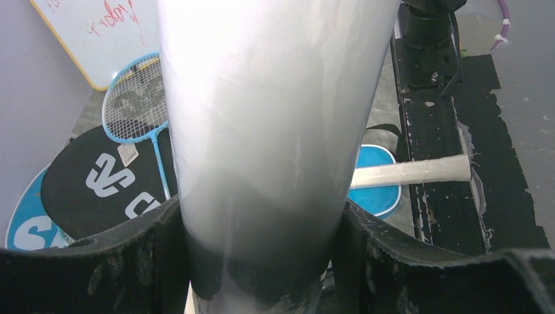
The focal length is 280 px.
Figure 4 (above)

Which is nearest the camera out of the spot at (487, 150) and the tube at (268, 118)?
The tube at (268, 118) is in front.
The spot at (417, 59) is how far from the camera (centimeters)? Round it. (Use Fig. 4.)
Roughly 43 centimeters.
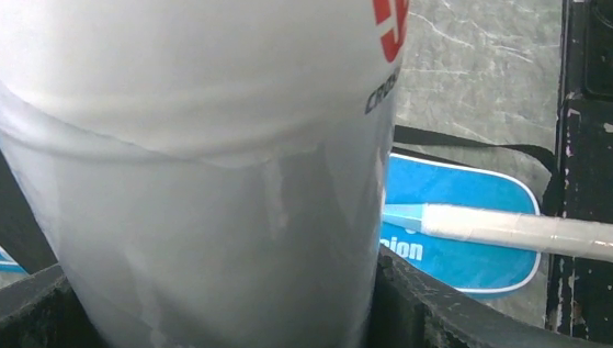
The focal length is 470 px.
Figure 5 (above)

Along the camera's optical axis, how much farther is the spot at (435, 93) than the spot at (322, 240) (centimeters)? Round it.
39 centimeters behind.
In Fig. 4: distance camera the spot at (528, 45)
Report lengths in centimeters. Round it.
It's roughly 39 centimeters from the lens.
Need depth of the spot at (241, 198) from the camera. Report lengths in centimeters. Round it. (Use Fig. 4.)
The camera is 8 centimeters from the spot at (241, 198).
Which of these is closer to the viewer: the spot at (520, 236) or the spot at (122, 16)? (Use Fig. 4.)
The spot at (520, 236), it seems.
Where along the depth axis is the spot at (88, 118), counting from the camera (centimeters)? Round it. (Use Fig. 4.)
Looks like 66 centimeters.
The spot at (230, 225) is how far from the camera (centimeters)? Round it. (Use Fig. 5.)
About 6 centimeters from the camera.
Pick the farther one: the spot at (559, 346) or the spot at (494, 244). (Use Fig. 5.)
It's the spot at (494, 244).
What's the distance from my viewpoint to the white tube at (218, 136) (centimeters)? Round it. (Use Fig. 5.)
Estimated at 6 centimeters.
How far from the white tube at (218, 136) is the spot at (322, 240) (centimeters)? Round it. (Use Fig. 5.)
~3 centimeters
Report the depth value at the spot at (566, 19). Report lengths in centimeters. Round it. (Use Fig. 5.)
That's 49 centimeters.
